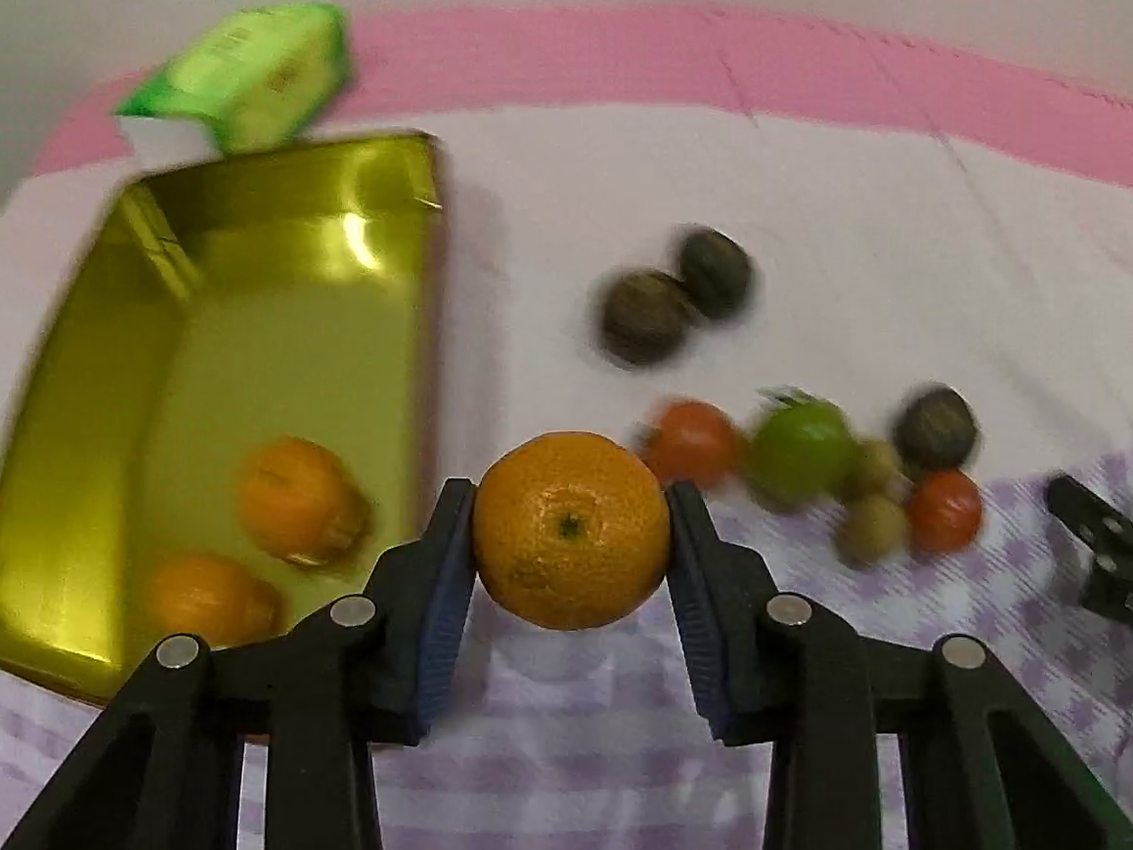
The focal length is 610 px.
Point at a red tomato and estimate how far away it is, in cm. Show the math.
Pixel: (694, 443)
Edges: (643, 438), (739, 450)
Size in the image = √((739 − 643)² + (450 − 438)²) = 97 px
Physical size ≈ 3.3 cm
Depth = focal length × physical size / size in the image = 610 × 3.3 / 97 = 20.8 cm
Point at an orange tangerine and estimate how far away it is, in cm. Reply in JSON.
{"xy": [572, 544], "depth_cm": 9.8}
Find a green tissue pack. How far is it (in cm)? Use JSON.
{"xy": [244, 74], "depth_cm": 27.0}
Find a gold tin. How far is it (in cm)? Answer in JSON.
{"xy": [88, 363], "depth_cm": 21.1}
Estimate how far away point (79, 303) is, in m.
0.20
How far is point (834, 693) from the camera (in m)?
0.06
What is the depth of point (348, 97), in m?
0.36
